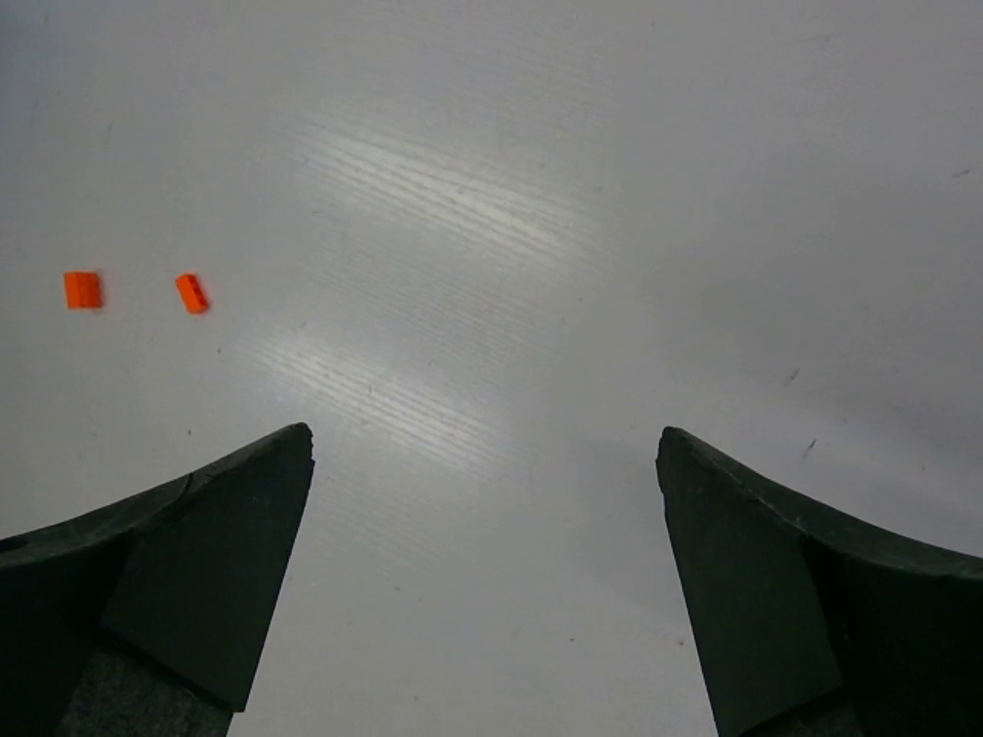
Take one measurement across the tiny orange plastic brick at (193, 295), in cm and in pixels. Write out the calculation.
True size: about 2.6 cm
Opposite edges: (184, 273), (200, 311)
Size in pixels = sqrt((200 - 184)^2 + (311 - 273)^2) = 41 px
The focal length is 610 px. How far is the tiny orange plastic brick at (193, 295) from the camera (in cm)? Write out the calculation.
Depth = focal length * true size / size in pixels = 610 * 2.6 / 41 = 38.7 cm
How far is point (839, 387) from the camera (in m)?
0.289
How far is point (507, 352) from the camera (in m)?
0.330
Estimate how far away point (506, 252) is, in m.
0.325
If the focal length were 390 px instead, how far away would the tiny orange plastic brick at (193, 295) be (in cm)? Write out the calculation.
Depth = focal length * true size / size in pixels = 390 * 2.6 / 41 = 24.7 cm
